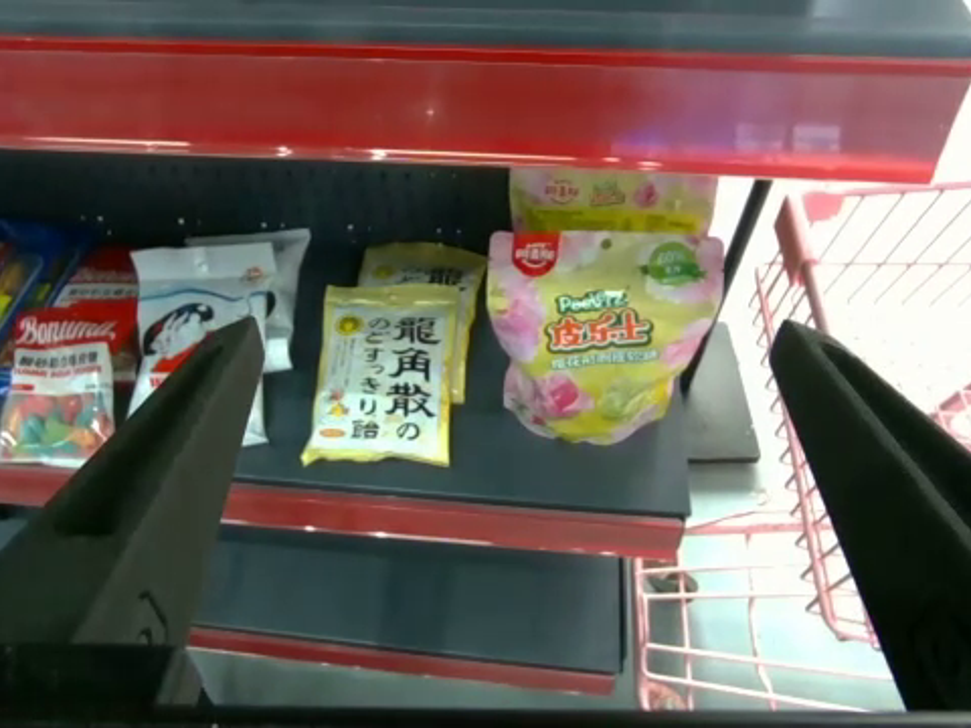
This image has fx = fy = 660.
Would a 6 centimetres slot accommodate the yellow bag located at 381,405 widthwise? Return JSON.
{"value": false}
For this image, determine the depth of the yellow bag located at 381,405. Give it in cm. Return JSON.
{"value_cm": 60.9}
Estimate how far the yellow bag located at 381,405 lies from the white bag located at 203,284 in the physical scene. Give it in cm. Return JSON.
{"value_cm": 22.0}
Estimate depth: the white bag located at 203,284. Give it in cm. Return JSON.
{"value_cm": 65.3}
